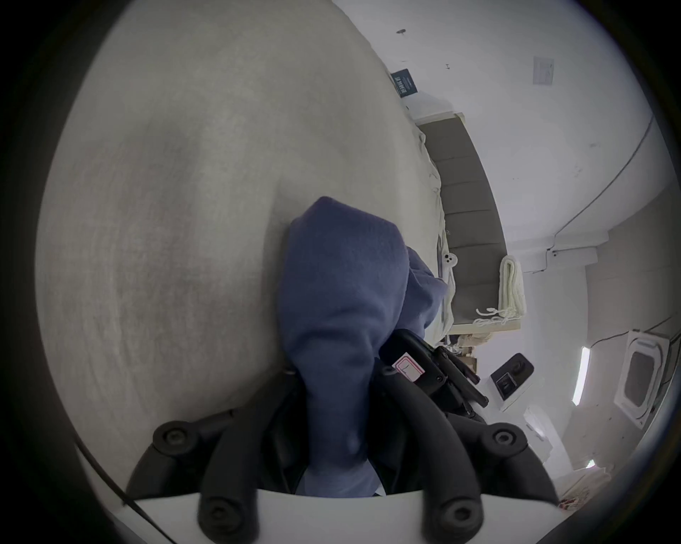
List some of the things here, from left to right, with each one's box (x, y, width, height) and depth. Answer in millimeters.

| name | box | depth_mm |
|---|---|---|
| gray upholstered headboard | [419, 117, 87, 207] | 725 |
| white rolled towel | [474, 255, 52, 71] | 575 |

